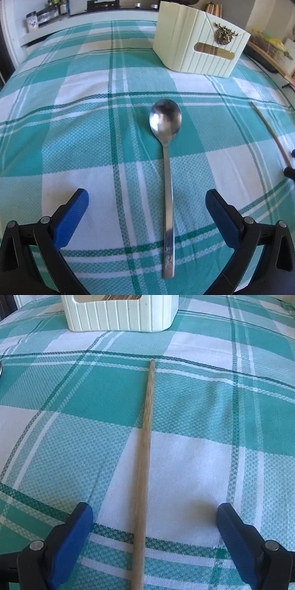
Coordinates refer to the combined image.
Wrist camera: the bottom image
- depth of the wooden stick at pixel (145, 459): 13.7 centimeters
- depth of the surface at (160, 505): 12.0 centimeters
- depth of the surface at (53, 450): 14.4 centimeters
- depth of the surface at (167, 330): 24.3 centimeters
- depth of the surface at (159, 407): 16.5 centimeters
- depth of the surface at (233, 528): 8.7 centimeters
